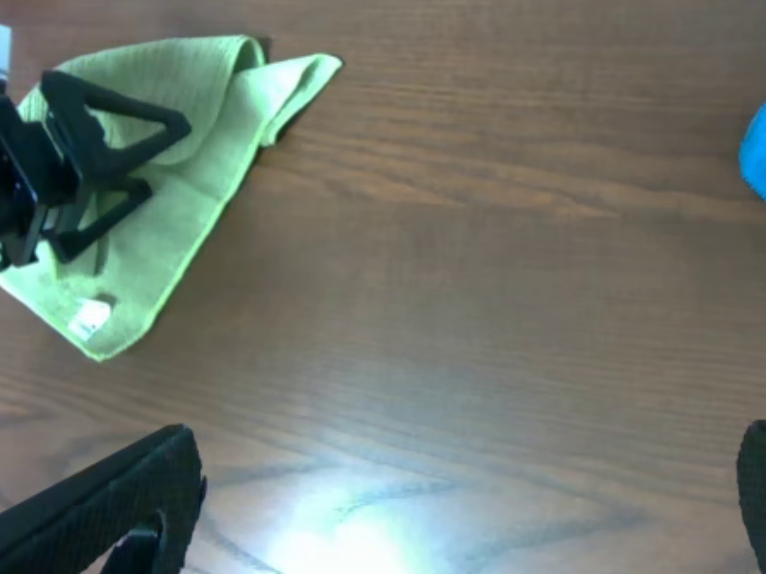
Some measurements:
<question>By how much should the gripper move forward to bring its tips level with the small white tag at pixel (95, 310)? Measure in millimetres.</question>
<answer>288 mm</answer>
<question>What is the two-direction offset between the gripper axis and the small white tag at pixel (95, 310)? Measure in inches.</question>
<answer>left 10.9 in and down 5.2 in</answer>
